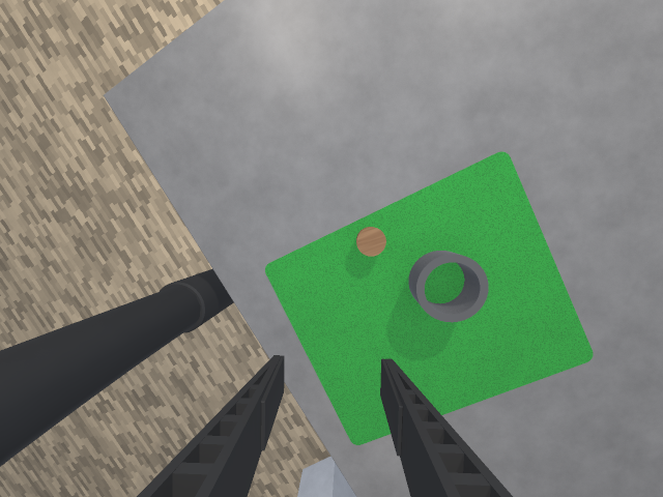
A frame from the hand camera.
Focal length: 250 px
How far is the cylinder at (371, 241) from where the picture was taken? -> The distance from the camera to the cylinder at (371, 241) is 37 cm.
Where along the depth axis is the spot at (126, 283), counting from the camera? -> The distance between the camera and the spot at (126, 283) comes out to 116 cm.
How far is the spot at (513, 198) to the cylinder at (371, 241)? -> The direct distance between the spot at (513, 198) and the cylinder at (371, 241) works out to 23 cm.
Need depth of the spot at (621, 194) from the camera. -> The distance from the camera to the spot at (621, 194) is 36 cm.
